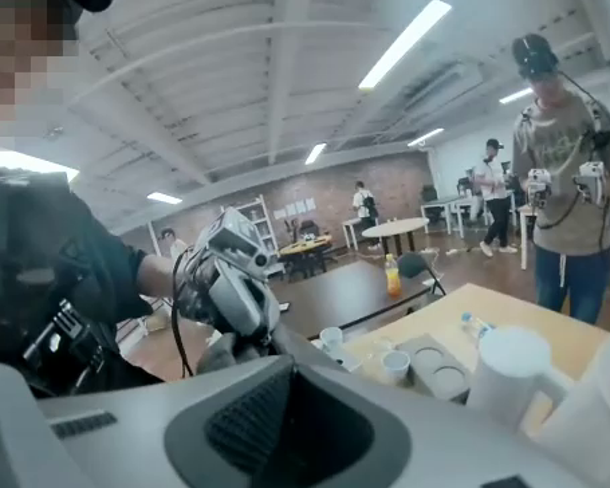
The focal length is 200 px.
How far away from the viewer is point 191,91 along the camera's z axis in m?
1.79

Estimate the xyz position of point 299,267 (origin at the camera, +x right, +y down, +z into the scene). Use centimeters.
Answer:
(-10.4, 46.2, 394.8)

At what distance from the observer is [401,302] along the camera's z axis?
945mm

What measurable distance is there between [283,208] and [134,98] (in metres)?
3.47

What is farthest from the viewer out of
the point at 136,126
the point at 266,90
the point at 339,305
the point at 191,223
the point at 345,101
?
the point at 191,223

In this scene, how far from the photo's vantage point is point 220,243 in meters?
0.23

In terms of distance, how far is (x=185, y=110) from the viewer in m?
2.05

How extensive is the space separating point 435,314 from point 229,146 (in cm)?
396.2

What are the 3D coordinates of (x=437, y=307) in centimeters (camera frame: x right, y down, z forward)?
(57.4, 26.7, 76.2)

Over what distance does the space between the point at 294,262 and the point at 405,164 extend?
154.43 inches

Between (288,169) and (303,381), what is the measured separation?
4916 mm

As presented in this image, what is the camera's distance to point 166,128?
7.150 ft

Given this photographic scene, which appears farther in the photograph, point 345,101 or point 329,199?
point 329,199

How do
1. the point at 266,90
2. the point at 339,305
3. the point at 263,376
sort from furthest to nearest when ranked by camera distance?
the point at 266,90, the point at 339,305, the point at 263,376

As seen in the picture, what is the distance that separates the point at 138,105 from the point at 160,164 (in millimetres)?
1536

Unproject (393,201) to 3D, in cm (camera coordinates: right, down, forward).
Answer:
(221.8, -106.9, 483.6)

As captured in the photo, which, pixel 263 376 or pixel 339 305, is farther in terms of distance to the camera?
pixel 339 305

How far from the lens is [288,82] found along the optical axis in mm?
2009

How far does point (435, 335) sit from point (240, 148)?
13.687 feet

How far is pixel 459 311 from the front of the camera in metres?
0.68

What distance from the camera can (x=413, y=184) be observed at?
492.0 cm

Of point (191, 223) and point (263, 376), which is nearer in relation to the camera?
point (263, 376)

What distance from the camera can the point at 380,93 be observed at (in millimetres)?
2667
